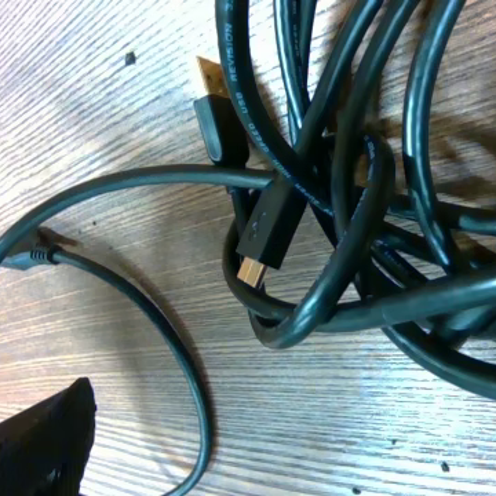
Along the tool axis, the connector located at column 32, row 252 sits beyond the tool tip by 0.122 m.
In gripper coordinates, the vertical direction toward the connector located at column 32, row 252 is down.
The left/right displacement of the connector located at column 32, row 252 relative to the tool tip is 0.136 m left.
